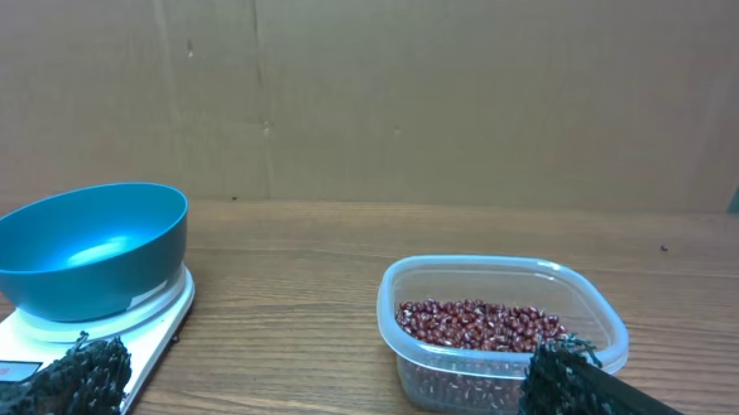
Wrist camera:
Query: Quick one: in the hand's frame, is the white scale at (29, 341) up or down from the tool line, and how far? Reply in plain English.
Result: For the arm to point straight at the white scale at (29, 341), its up/down shift in the gripper's own frame is 6.4 in down.
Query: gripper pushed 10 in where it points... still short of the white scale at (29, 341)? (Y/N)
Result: N
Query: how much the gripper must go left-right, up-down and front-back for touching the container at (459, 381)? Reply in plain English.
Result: The move that takes the tool tip to the container at (459, 381), in its own frame, is 3.1 in right, 5.1 in down and 4.6 in forward.
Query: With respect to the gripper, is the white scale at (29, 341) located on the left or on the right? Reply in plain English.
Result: The side of the gripper that the white scale at (29, 341) is on is the left.
